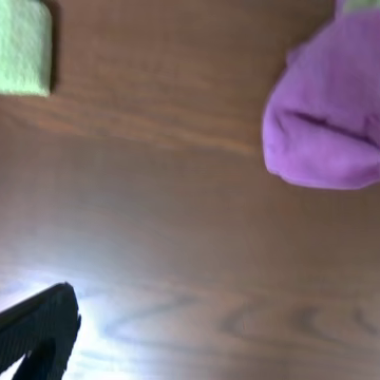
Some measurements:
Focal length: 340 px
[request] tool tip to the purple cloth near x=337, y=105, distance please
[reply] 34.4 centimeters
